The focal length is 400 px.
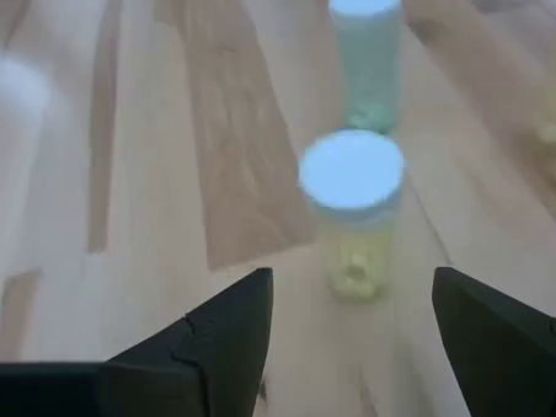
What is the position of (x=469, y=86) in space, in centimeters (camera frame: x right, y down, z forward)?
(9.6, -6.1, 19.2)

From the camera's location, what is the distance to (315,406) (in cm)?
12.4

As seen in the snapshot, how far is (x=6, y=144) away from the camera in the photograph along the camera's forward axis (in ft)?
0.782

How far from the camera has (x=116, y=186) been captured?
20.1 cm

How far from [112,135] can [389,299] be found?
0.169 metres

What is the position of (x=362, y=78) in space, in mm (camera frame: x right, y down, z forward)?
(34, -53, 160)

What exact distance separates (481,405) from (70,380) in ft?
0.251

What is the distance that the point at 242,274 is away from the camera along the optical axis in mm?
157

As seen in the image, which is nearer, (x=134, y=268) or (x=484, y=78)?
(x=134, y=268)

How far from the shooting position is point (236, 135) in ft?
0.670

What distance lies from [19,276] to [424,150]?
0.607 ft

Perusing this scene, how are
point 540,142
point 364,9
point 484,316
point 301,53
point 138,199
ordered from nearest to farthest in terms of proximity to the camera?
point 484,316, point 364,9, point 540,142, point 138,199, point 301,53

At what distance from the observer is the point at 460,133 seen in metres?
0.176

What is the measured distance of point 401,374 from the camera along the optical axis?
0.124m

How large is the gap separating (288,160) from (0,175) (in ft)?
0.507

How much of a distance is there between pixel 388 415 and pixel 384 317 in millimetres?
31

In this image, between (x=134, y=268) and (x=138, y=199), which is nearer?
(x=134, y=268)

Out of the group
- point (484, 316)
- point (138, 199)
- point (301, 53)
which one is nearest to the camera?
point (484, 316)

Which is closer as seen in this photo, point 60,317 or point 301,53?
point 60,317

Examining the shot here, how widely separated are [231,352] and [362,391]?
70mm

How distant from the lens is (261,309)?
0.090 m

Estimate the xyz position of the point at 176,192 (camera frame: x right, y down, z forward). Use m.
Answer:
(-0.046, -0.007, 0.190)

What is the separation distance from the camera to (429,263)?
14.3cm
